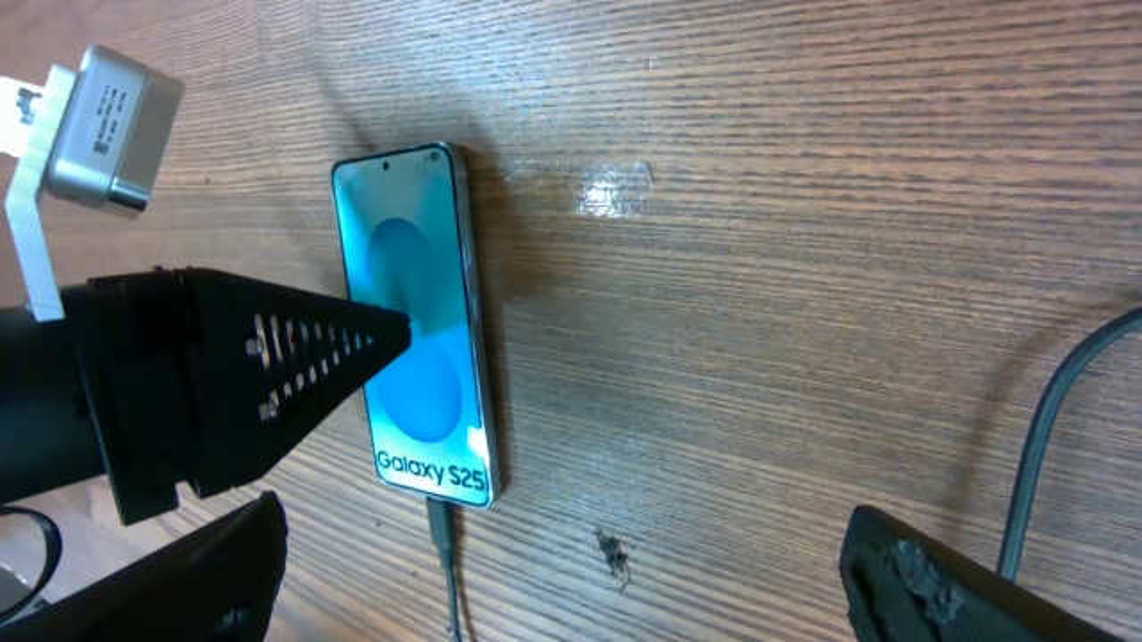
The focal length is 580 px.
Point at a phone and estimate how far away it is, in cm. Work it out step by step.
Pixel: (398, 188)
Edges: (395, 152), (439, 498)
Span in pixels = √((439 − 395)² + (498 − 152)²) = 349 px
Real span ≈ 14.3 cm
Depth = focal length × real span / span in pixels = 580 × 14.3 / 349 = 23.8 cm
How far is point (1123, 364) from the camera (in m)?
0.14
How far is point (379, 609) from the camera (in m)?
0.30
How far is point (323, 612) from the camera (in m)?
0.33
